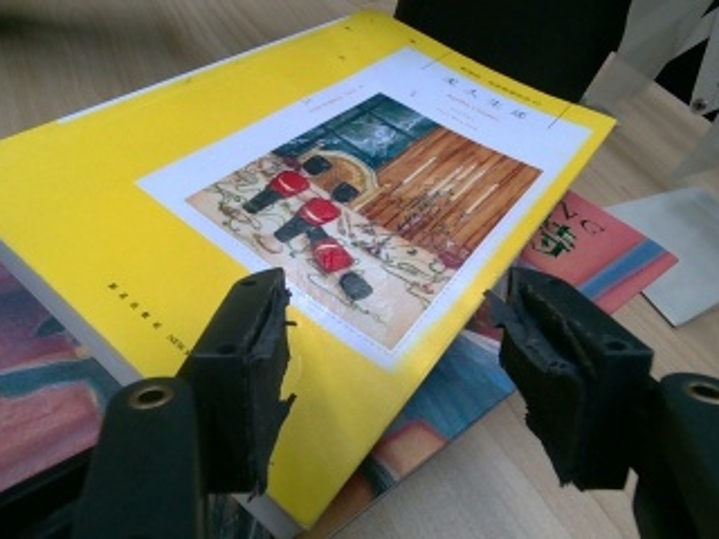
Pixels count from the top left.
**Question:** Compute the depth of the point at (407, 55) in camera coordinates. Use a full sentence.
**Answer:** Measured from the camera, the point at (407, 55) is 241 mm away.

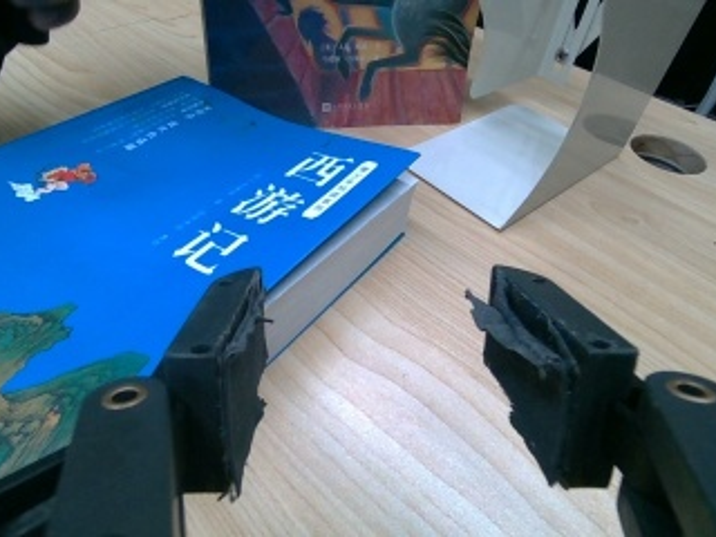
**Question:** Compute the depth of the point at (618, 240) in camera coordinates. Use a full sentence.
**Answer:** Measured from the camera, the point at (618, 240) is 270 mm away.

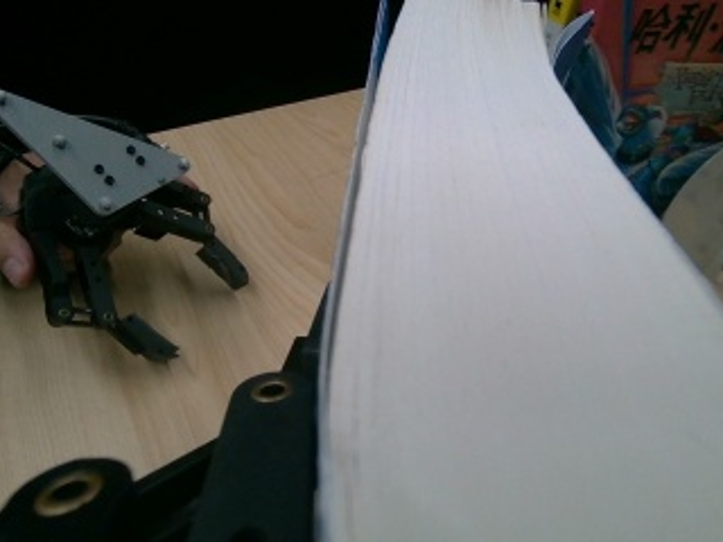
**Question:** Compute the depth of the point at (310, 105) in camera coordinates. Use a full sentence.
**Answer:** Measured from the camera, the point at (310, 105) is 595 mm away.

